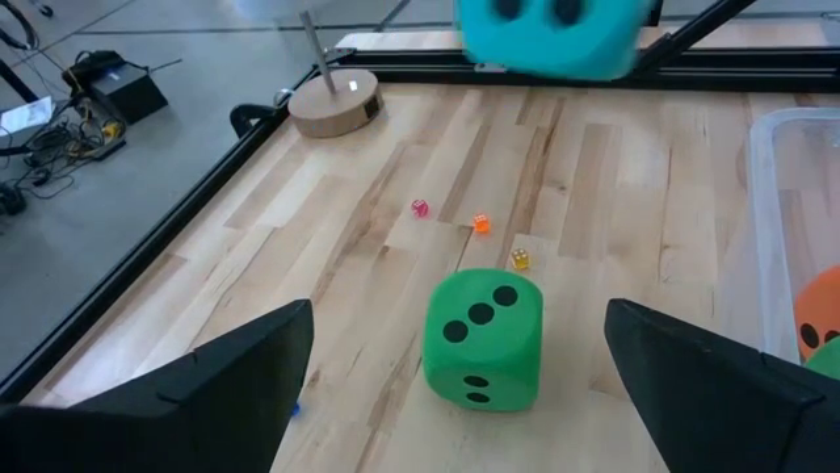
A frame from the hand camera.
### How wide must the gripper open to fit around the die at <484, 340>?
around 7.6 centimetres

